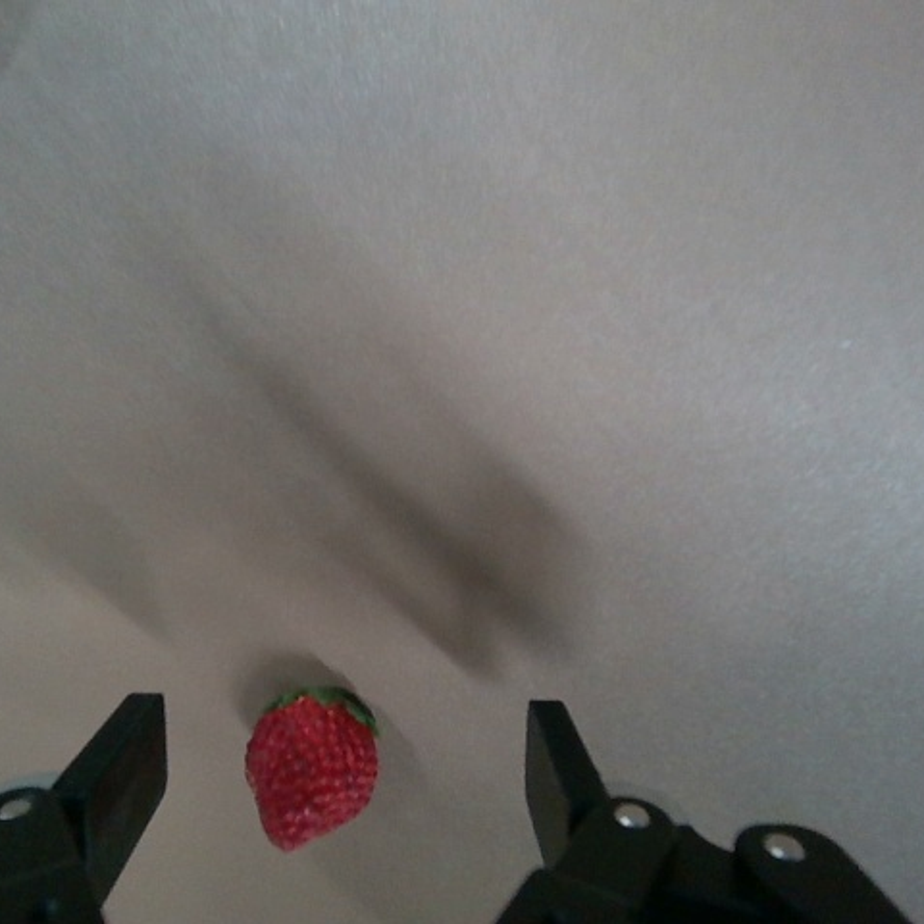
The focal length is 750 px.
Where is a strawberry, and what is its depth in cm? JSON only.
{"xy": [312, 755], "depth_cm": 17.4}
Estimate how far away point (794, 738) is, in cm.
16.7
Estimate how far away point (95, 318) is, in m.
0.174
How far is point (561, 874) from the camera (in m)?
0.089
